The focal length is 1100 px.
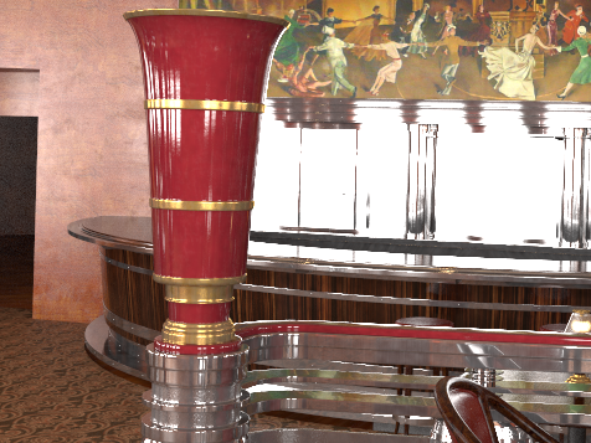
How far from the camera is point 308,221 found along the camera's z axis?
1055cm

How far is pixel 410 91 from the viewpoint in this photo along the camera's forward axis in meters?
9.87

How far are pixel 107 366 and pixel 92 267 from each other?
6.56ft

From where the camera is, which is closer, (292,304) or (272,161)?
(292,304)

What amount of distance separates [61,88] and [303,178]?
100 inches

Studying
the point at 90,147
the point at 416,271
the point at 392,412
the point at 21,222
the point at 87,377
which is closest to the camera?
the point at 392,412

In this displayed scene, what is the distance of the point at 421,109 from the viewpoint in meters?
9.81

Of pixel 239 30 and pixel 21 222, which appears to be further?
pixel 21 222

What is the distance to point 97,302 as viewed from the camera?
1091 cm

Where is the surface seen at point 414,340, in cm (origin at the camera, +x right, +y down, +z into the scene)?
(30, 30, 281)

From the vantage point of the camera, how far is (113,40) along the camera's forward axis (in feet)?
35.2

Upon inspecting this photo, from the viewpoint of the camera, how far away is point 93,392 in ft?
26.0

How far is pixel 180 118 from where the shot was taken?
250 cm

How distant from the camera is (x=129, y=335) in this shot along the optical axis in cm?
871

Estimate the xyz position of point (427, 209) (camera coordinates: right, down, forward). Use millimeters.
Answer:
(1199, -111, 9935)

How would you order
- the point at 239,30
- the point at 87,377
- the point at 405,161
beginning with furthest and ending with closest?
the point at 405,161 > the point at 87,377 > the point at 239,30

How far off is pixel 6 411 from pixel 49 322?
12.2 feet

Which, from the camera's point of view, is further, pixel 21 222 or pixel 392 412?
pixel 21 222

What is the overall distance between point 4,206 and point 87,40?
11643 mm

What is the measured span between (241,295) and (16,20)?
4881 millimetres

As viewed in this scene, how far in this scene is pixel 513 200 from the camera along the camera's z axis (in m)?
9.75

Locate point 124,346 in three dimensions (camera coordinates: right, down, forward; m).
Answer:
(-1.33, 0.98, 8.95)

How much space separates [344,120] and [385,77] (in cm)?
56
